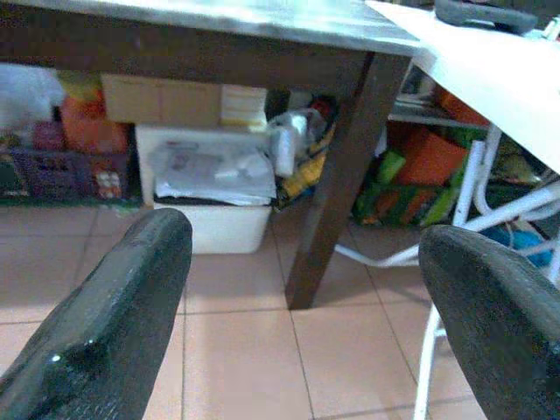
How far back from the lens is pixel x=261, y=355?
Pixel x=261, y=355 sits about 85.2 cm away.
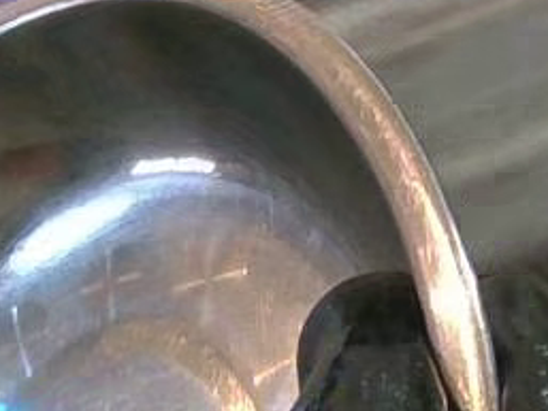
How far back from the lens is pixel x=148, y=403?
Pixel x=148, y=403 sits about 15.5 cm away.
